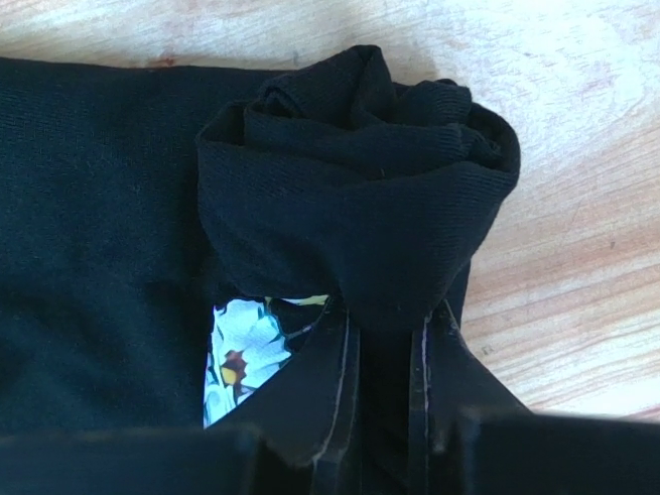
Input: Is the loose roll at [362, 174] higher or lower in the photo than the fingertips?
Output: higher
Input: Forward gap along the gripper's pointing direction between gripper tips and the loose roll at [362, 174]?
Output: 12 millimeters
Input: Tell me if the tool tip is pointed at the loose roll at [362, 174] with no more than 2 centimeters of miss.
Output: no
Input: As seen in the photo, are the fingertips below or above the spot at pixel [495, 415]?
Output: above
